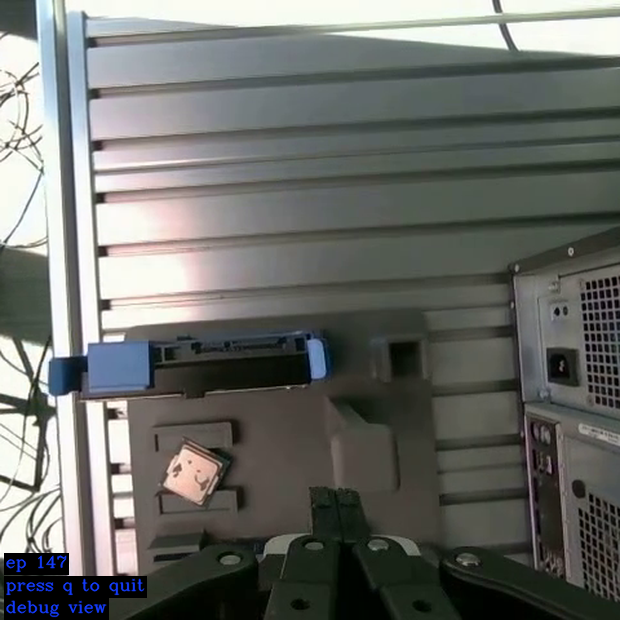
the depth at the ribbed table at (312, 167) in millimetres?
380
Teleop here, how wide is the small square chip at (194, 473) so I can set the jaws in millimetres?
37
